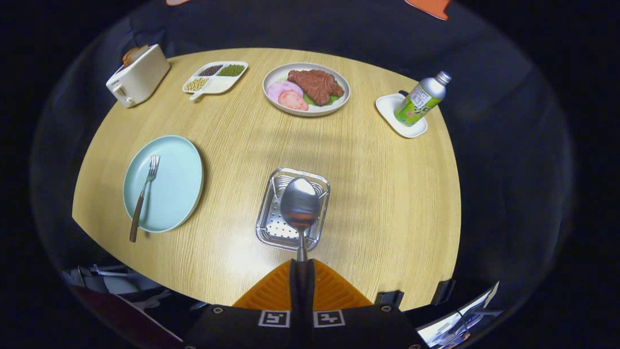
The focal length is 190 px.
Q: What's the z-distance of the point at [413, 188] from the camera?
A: I'd estimate 33.8cm.
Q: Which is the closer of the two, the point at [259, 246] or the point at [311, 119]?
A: The point at [259, 246], I think.
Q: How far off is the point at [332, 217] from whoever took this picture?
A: 29.9cm or so.
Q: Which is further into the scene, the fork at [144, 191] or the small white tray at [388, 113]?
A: The small white tray is deeper.
